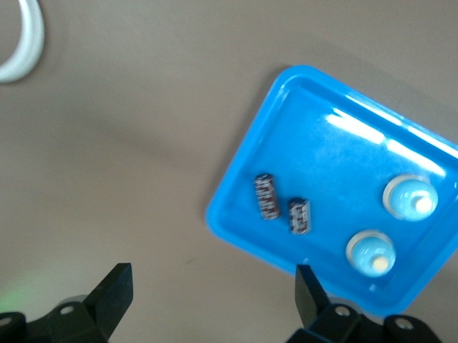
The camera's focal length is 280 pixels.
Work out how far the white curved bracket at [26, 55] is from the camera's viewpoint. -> roughly 37.7 centimeters
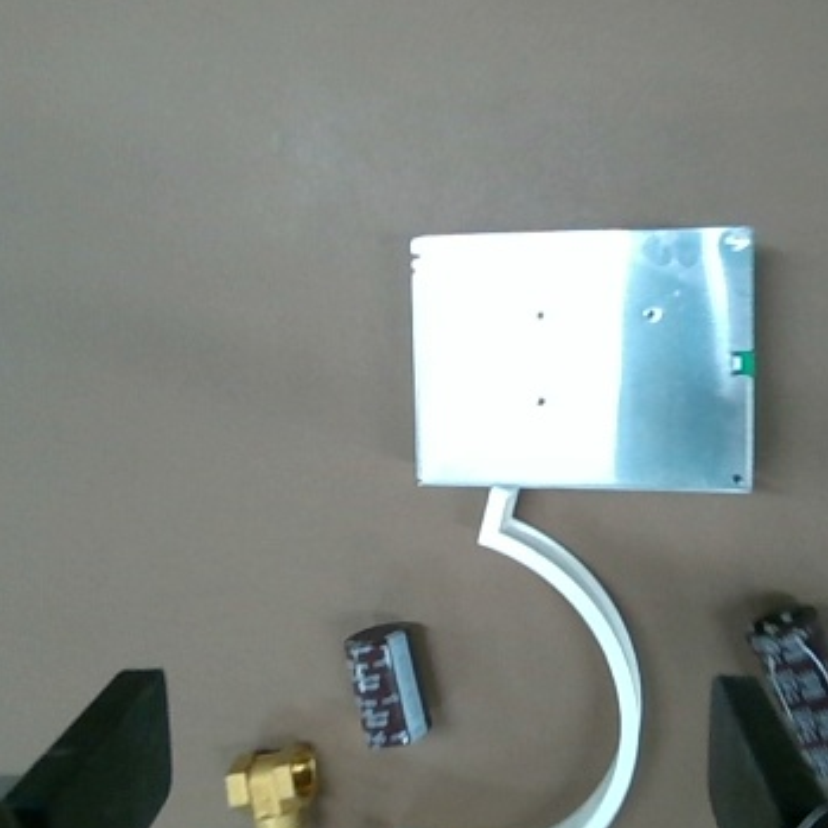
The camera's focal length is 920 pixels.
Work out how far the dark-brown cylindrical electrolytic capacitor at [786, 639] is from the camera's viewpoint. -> roughly 35.2 centimeters
